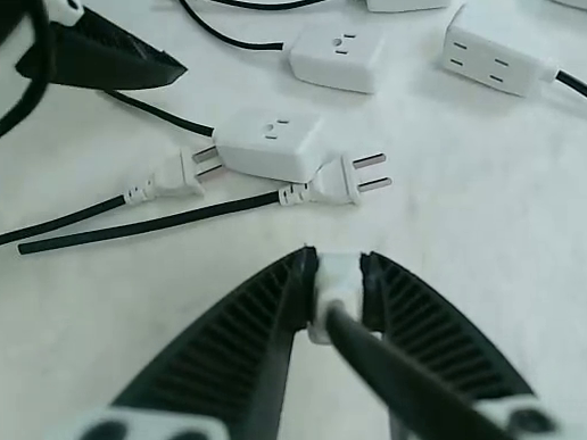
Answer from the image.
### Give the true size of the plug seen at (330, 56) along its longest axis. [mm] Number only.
49

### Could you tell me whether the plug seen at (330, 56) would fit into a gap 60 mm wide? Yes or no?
Yes

